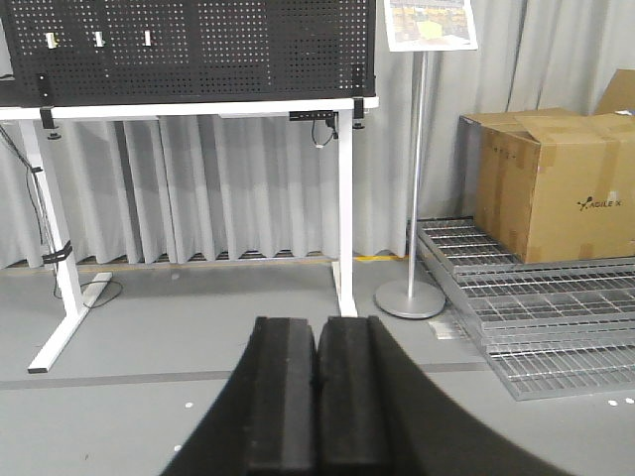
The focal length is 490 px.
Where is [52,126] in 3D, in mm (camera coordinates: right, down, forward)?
(-726, -270, 1363)

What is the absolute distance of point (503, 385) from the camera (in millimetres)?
1487

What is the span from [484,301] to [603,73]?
1217 millimetres

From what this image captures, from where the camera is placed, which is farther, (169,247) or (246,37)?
(169,247)

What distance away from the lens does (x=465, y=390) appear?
1.480 meters

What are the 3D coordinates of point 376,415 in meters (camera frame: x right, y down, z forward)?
(0.011, 0.033, 0.086)

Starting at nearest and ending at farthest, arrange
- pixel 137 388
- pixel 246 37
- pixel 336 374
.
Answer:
pixel 336 374 → pixel 246 37 → pixel 137 388

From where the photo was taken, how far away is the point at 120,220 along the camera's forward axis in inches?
88.50

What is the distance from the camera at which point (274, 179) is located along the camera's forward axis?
2225mm

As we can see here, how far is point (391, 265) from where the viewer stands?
228.7 centimetres

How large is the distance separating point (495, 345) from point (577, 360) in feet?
0.817

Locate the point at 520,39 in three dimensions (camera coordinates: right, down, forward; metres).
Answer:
(0.897, -0.817, 2.177)

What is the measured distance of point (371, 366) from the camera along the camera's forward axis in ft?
0.324

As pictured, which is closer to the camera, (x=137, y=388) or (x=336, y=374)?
(x=336, y=374)

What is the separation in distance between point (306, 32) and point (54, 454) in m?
1.310

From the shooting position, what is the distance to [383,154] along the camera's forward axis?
219.1 cm

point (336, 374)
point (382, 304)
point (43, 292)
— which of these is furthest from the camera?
point (43, 292)

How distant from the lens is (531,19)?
6.991 ft

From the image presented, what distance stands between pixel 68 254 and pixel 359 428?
197.7 centimetres

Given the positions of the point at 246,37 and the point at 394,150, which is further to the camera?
the point at 394,150

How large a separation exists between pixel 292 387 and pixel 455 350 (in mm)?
1703

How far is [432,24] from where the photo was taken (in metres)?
1.572

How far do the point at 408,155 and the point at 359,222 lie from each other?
0.386 meters
